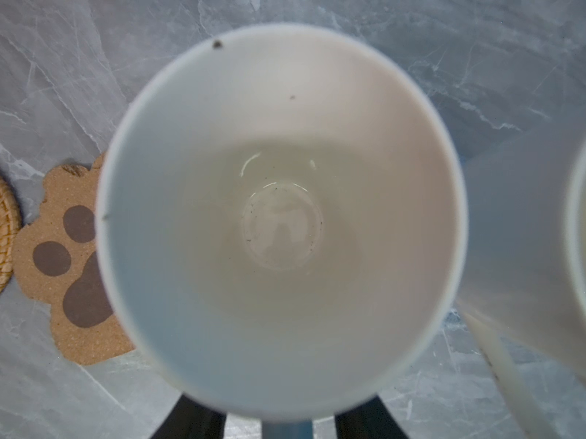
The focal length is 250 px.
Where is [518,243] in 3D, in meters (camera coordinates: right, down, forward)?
(0.063, 0.006, 0.072)

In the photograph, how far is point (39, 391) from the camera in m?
0.153

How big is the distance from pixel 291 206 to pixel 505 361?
0.391 feet

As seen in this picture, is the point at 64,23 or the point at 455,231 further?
the point at 64,23

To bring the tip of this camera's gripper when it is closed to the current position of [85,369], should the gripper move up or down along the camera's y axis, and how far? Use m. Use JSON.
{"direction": "down", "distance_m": 0.042}

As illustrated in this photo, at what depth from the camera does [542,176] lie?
0.222 feet

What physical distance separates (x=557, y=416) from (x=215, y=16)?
338 millimetres

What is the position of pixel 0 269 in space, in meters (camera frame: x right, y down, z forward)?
(-0.187, 0.030, 0.150)

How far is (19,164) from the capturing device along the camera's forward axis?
0.159 meters

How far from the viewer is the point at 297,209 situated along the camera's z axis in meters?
0.140

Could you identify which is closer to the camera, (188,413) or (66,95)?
(188,413)

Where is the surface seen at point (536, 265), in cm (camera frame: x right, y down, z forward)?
(6.3, 1.1, 6.7)

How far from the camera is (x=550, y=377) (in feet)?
0.553

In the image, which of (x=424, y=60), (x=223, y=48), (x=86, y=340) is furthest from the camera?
(x=424, y=60)

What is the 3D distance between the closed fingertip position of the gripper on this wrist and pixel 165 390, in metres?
0.112

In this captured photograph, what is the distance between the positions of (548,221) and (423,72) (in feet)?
0.498

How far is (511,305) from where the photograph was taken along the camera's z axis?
80 mm

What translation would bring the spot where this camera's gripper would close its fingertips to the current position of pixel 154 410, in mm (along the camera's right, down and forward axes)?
(-83, 65, 60)

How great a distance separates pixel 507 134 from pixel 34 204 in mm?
326

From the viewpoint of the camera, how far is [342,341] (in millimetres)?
71

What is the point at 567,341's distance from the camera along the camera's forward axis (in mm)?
67

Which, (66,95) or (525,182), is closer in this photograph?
(525,182)

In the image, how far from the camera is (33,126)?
6.33 inches

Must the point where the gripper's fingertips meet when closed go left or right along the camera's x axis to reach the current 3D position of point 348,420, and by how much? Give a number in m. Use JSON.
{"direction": "right", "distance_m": 0.020}

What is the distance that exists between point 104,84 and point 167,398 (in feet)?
0.663

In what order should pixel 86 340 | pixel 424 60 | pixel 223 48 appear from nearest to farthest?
pixel 223 48, pixel 86 340, pixel 424 60
